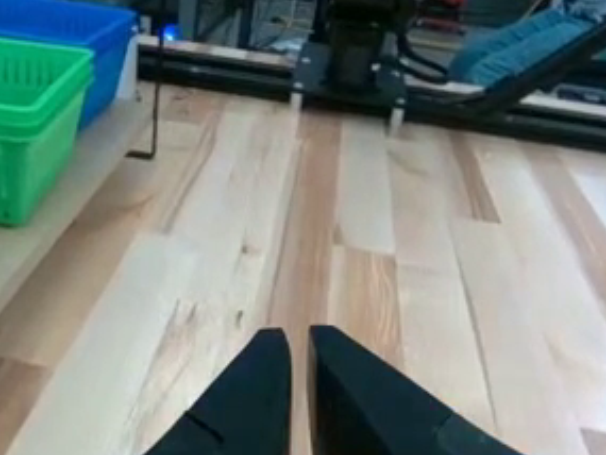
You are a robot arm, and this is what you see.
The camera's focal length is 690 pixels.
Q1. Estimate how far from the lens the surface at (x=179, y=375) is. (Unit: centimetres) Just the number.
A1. 36.2

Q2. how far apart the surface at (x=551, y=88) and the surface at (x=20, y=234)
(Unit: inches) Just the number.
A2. 23.8

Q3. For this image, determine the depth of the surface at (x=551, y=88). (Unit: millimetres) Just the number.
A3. 769

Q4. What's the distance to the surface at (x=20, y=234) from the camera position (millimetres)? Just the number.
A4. 361

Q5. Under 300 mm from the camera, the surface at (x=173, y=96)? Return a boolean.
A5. false

